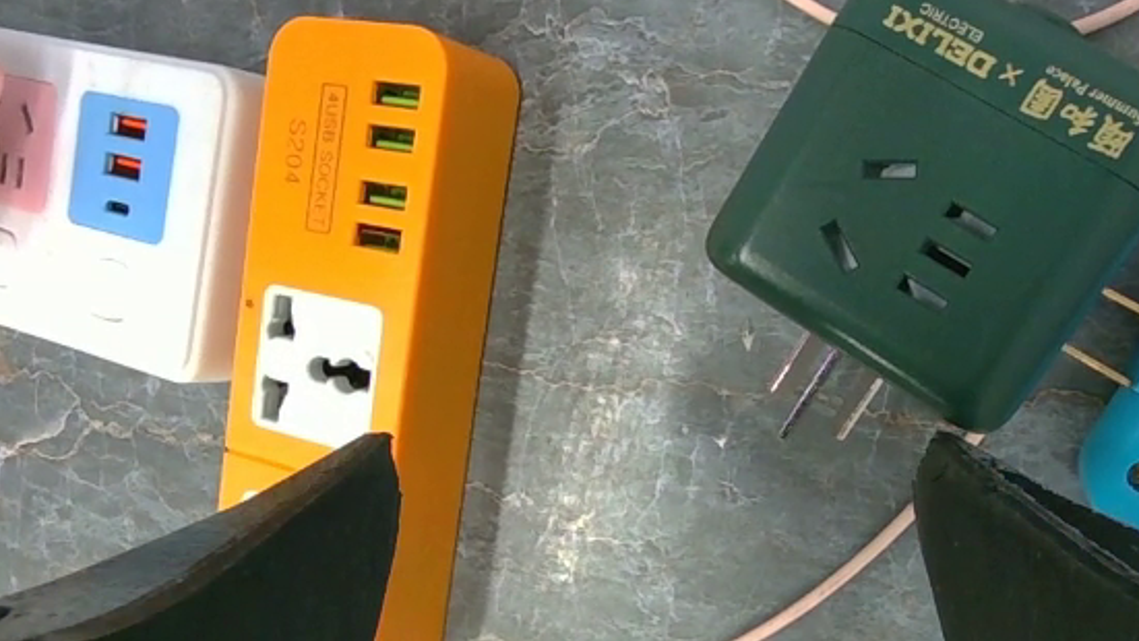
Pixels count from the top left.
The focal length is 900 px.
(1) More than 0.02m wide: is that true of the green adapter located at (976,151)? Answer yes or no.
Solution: Yes
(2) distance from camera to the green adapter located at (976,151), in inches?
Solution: 5.1in
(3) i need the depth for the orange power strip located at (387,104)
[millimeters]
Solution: 194mm
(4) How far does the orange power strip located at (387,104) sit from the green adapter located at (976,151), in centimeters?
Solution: 12.6cm
